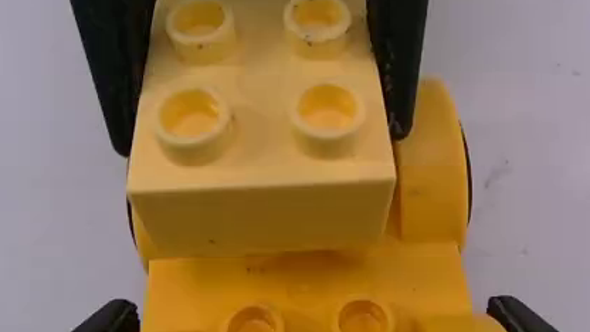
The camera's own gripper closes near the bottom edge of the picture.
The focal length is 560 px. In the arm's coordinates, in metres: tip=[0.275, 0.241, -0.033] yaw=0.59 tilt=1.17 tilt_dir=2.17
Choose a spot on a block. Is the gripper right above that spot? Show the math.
Block: pixel (261, 152)
Spot straight below the gripper: (319, 331)
Offset right in the image ≈ -0.007 m
Offset up in the image ≈ 0.008 m
Image right, in the arm's axes = (cos(yaw), sin(yaw)) = (cos(0.59), sin(0.59)) = (0.831, 0.556)
Image up, in the arm's axes = (-sin(yaw), cos(yaw)) = (-0.556, 0.831)
Move = offset right * image right + offset up * image up = -0.007 * (0.831, 0.556) + 0.008 * (-0.556, 0.831) = (-0.010, 0.003) m
New position = tip + move = (0.275, 0.241) + (-0.010, 0.003) = (0.265, 0.244) m
Distance to move = sqrt((-0.010)^2 + 0.003^2) = 0.010 m
Lined up (within 0.02 m)? 0.010 < 0.02, so yes
